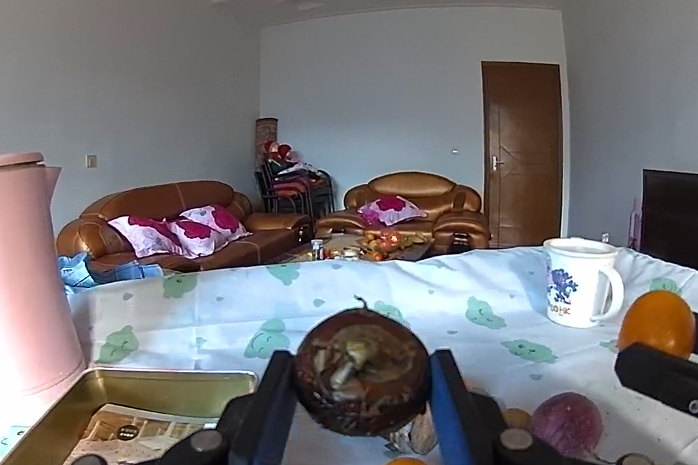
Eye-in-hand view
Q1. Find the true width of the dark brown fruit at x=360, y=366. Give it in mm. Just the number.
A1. 35

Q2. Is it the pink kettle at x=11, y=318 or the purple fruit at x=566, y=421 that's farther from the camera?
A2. pink kettle

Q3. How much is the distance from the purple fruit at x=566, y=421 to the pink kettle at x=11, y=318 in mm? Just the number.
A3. 438

